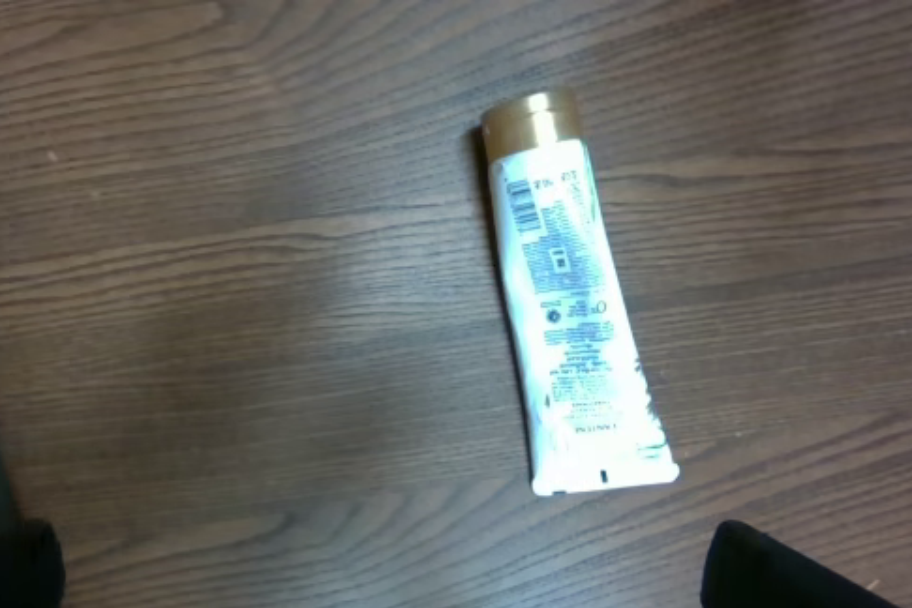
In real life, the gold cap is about 4.6 centimeters long.
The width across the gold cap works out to 2.5 centimeters.
